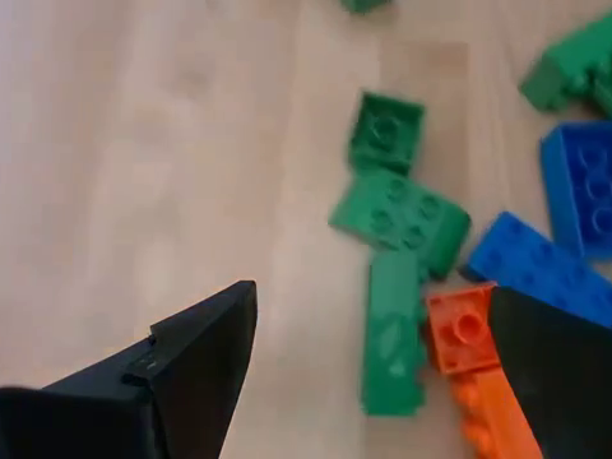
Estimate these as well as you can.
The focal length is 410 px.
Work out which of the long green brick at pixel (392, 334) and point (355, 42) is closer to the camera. The long green brick at pixel (392, 334)
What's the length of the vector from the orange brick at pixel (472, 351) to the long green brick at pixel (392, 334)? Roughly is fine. ~35 mm
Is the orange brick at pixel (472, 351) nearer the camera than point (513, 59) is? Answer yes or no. Yes
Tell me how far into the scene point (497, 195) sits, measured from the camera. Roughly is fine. ~202 mm
